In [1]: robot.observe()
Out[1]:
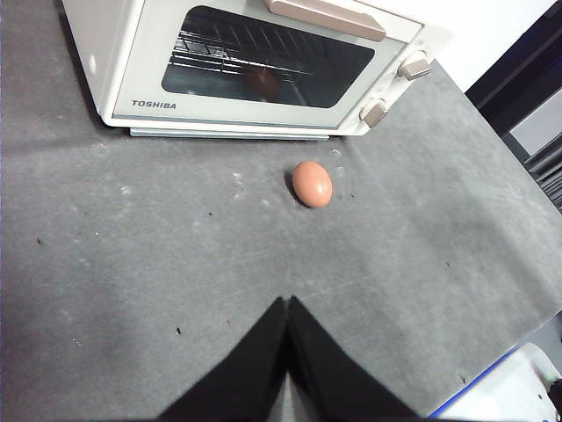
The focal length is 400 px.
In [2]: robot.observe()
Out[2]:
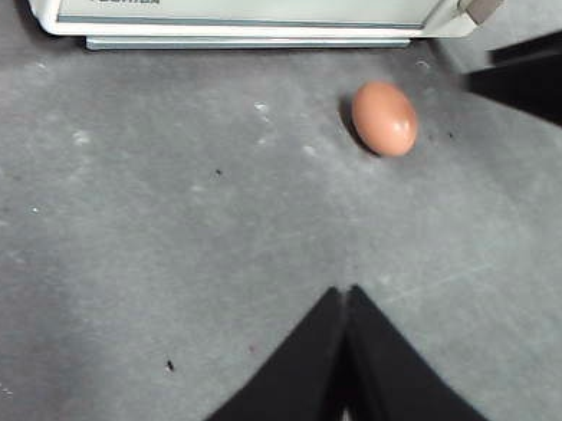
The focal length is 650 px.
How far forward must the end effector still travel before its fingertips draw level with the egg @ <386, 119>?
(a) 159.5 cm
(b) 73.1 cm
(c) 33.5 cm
(c) 33.5 cm
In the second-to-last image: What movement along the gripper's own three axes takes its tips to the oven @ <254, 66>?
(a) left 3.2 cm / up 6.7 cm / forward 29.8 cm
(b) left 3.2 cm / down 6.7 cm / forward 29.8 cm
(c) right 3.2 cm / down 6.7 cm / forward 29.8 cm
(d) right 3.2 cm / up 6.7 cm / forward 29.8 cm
(a) left 3.2 cm / up 6.7 cm / forward 29.8 cm
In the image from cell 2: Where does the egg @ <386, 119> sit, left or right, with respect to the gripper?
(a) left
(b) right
(b) right
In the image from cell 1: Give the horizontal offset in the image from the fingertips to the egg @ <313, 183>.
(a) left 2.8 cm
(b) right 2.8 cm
(b) right 2.8 cm
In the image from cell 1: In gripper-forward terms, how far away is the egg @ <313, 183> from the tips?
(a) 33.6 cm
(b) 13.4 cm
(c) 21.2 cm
(a) 33.6 cm
